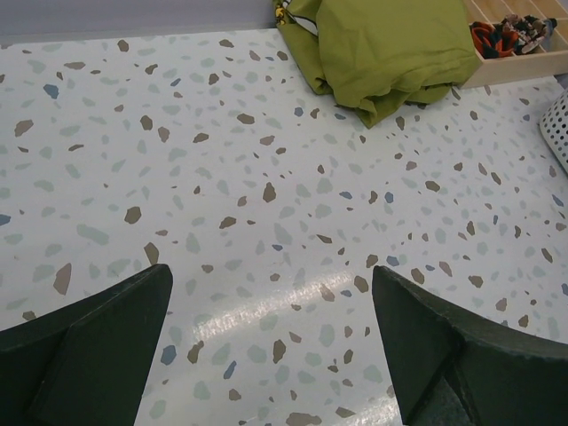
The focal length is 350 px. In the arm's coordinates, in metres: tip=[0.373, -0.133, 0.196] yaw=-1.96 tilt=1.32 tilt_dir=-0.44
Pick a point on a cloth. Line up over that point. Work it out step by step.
Cloth: pixel (382, 55)
Where the gripper would land: (232, 334)
Error right in the image ≈ 0.140 m
Error up in the image ≈ 0.297 m
Image right, in the arm's axes = (cos(yaw), sin(yaw)) = (cos(-1.96), sin(-1.96)) = (-0.379, -0.925)
Image up, in the arm's axes = (-sin(yaw), cos(yaw)) = (0.925, -0.379)
Move = error right × image right + error up × image up = 0.140 × (-0.379, -0.925) + 0.297 × (0.925, -0.379) = (0.222, -0.242) m
Goal = tip + move = (0.373, -0.133) + (0.222, -0.242) = (0.595, -0.375) m
Distance to move = √(0.222² + (-0.242)²) = 0.328 m
Already lined up (within 0.02 m)? 0.328 ≥ 0.02, so no
